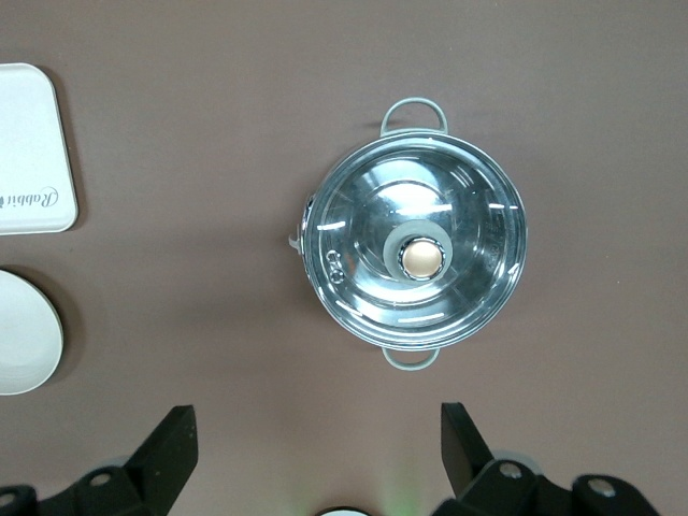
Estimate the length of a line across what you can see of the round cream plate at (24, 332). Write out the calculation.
Physical size ≈ 16.0 cm
Edges: (32, 285), (32, 389)
Size in pixels = 389 - 285 = 104 px
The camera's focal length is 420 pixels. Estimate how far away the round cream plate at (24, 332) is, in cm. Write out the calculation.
Depth = focal length * physical size / size in pixels = 420 * 16.0 / 104 = 64.6 cm
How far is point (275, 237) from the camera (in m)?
0.58
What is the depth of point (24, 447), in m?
0.67
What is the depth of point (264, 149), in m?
0.56
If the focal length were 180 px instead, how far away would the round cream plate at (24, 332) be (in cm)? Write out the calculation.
Depth = focal length * physical size / size in pixels = 180 * 16.0 / 104 = 27.7 cm
